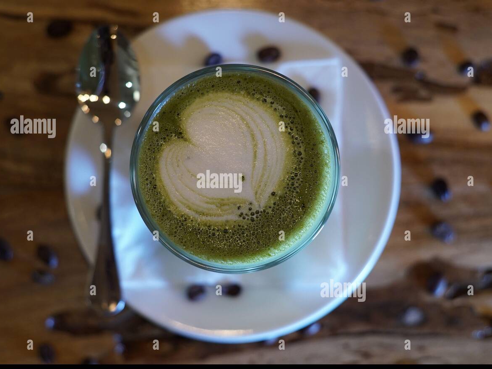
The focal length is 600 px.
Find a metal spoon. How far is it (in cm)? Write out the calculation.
Location: (108, 110)
Edge pixels: (106, 313), (108, 25)
Size in the image = √((108 - 106)² + (313 - 25)²) = 288 px
Real size ≈ 13.3 cm
Distance = focal length × real size / size in the image = 600 × 13.3 / 288 = 27.7 cm
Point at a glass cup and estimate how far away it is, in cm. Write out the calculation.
Location: (294, 246)
Edge pixels: (132, 187), (338, 154)
Size in the image = √((338 - 132)² + (187 - 154)²) = 209 px
Real size ≈ 8.6 cm
Distance = focal length × real size / size in the image = 600 × 8.6 / 209 = 24.7 cm
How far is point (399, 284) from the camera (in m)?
0.293
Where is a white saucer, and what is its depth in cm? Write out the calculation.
Location: (291, 277)
Edge pixels: (190, 334), (299, 23)
Size in the image = √((299 - 190)² + (334 - 23)²) = 330 px
Real size ≈ 14.9 cm
Distance = focal length × real size / size in the image = 600 × 14.9 / 330 = 27.1 cm
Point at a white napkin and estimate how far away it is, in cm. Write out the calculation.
Location: (178, 273)
Edge pixels: (121, 271), (340, 140)
Size in the image = √((340 - 121)² + (271 - 140)²) = 255 px
Real size ≈ 11.5 cm
Distance = focal length × real size / size in the image = 600 × 11.5 / 255 = 27.1 cm
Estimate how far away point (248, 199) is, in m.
0.245
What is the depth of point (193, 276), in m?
0.273
